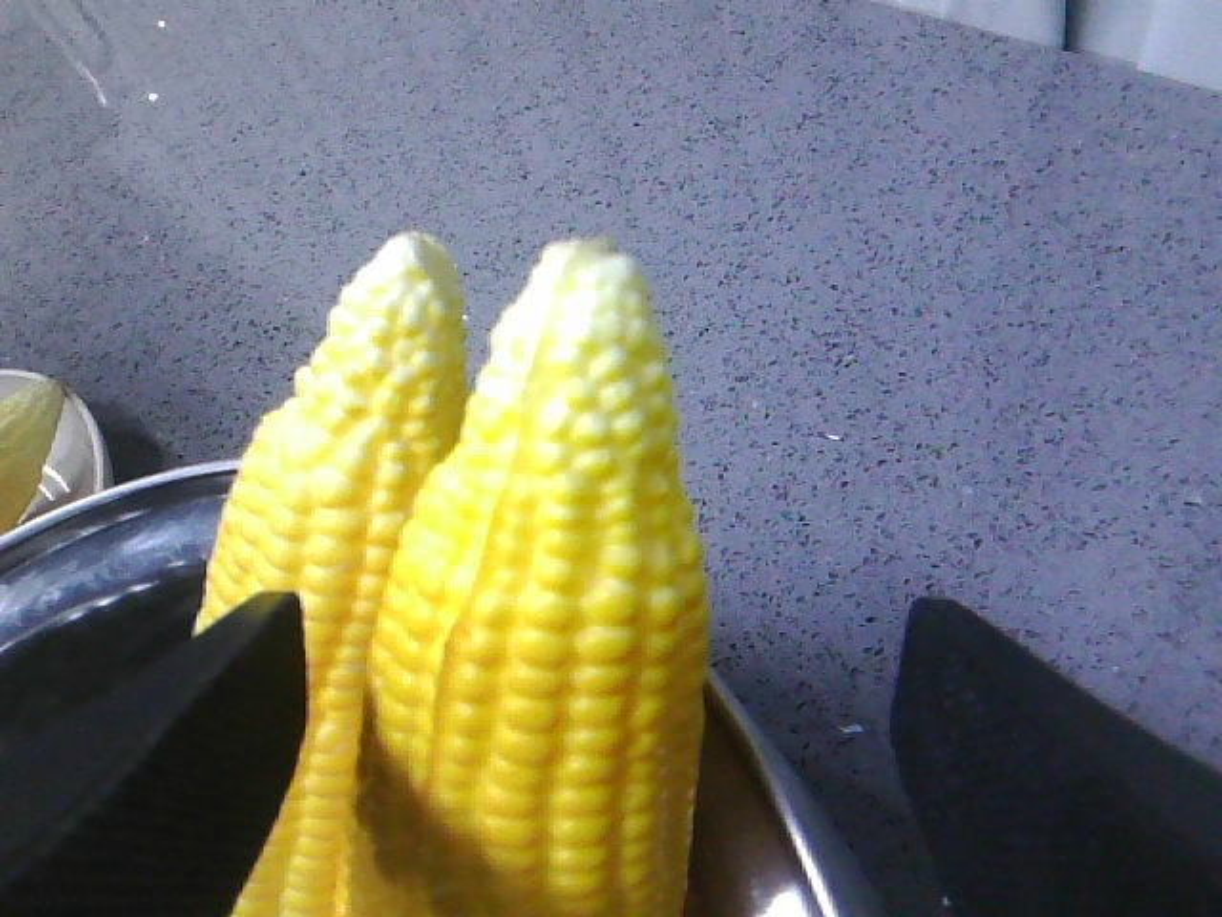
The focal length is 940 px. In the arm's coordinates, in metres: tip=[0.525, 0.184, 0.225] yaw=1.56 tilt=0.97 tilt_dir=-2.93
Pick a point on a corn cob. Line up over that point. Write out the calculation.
Corn cob: pixel (337, 459)
Going straight down, the gripper lands at: (608, 665)
Error right in the picture ≈ -0.025 m
Error up in the picture ≈ 0.018 m
Picture right, in the arm's axes = (cos(yaw), sin(yaw)) = (cos(1.56), sin(1.56)) = (0.011, 1.000)
Picture up, in the arm's axes = (-sin(yaw), cos(yaw)) = (-1.000, 0.011)
Move = error right * picture right + error up * picture up = -0.025 * (0.011, 1.000) + 0.018 * (-1.000, 0.011) = (-0.018, -0.025) m
Target = tip + move = (0.525, 0.184) + (-0.018, -0.025) = (0.507, 0.159) m
Length of the move = sqrt((-0.018)^2 + (-0.025)^2) = 0.031 m
Already lined up (within 0.02 m)? 0.031 >= 0.02, so no
